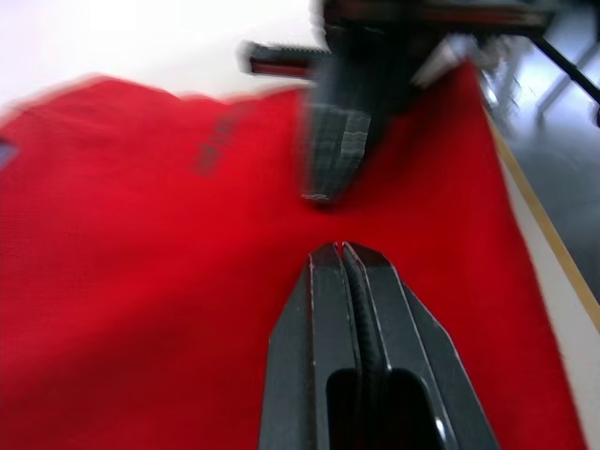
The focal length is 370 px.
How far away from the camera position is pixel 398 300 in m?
0.069

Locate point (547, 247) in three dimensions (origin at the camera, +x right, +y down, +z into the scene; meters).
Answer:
(0.077, 0.007, 0.114)

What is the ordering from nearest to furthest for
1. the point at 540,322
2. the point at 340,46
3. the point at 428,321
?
the point at 428,321, the point at 540,322, the point at 340,46

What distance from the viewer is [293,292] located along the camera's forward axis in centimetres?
7.4

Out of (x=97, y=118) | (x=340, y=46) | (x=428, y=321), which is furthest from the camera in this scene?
(x=97, y=118)

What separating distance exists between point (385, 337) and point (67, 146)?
0.162m

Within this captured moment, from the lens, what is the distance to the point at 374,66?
12.7cm

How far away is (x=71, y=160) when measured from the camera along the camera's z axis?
153 mm

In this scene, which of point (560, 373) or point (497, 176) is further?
point (497, 176)

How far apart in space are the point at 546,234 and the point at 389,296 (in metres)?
0.080

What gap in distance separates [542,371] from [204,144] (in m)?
0.130

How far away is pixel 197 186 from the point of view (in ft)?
0.427

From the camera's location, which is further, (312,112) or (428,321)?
(312,112)

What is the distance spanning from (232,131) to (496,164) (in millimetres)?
100

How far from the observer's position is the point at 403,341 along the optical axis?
0.202 feet

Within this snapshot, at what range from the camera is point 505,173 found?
0.129 meters

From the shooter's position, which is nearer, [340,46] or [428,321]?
[428,321]

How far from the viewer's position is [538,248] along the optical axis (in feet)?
0.367

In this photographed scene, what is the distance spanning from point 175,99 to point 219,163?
0.233 feet

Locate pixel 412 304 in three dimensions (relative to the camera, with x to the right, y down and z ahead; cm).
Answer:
(2.1, 1.5, 6.9)

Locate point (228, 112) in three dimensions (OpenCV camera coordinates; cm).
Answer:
(-3.2, -5.0, 16.6)

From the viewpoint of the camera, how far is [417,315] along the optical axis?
0.067 metres

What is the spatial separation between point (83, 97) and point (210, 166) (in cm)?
10.8
